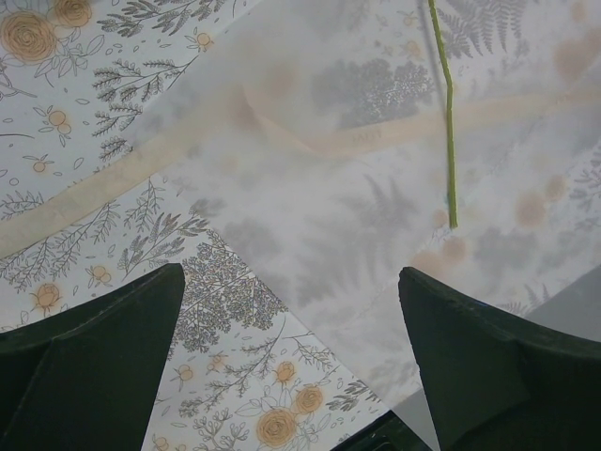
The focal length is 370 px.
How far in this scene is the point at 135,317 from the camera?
10.6 cm

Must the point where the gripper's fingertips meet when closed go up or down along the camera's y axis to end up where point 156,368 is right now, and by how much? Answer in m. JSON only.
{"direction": "down", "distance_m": 0.029}

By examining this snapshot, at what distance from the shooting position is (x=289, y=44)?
13.26 inches

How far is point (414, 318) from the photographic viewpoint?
13.1 cm

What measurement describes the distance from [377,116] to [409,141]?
1.69 inches

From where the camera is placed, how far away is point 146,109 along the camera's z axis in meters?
0.313

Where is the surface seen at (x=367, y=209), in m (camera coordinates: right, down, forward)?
(0.074, -0.020, 0.364)

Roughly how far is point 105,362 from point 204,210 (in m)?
0.248

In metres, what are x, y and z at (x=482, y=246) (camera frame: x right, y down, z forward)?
(0.205, 0.019, 0.397)

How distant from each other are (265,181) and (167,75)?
124 mm

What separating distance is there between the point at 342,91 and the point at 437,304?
0.286 meters

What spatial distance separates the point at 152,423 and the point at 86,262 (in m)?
0.157

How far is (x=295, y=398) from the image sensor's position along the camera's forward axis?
36.1 cm

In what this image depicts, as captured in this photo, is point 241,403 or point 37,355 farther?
point 241,403

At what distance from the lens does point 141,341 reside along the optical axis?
0.359 feet

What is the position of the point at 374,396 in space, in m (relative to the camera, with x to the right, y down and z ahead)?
(0.084, 0.173, 0.380)

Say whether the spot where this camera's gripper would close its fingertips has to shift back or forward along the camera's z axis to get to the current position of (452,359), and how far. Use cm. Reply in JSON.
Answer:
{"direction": "back", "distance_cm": 5.0}

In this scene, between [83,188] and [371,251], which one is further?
[371,251]

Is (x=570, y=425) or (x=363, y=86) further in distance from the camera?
(x=363, y=86)

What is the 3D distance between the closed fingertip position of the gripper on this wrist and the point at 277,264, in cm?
20.0

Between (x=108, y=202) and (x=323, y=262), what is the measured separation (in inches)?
7.87

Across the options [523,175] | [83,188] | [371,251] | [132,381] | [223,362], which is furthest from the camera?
[523,175]

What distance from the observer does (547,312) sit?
424 millimetres

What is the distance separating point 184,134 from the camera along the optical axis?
322 millimetres

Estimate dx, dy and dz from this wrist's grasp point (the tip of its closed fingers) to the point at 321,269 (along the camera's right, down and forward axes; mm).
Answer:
(29, 21, 209)

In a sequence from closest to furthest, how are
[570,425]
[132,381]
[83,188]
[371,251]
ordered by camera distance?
1. [570,425]
2. [132,381]
3. [83,188]
4. [371,251]

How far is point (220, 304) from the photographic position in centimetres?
33.8
